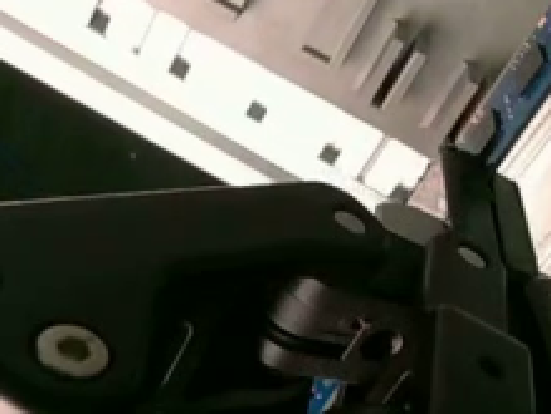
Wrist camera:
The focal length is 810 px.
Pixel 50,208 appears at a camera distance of 93 mm.
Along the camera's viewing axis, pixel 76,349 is 77 mm out.
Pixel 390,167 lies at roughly 392 mm from the camera.
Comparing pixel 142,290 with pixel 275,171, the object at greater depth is pixel 275,171.
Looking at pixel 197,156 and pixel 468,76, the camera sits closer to pixel 468,76.
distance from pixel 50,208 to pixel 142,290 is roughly 15 mm
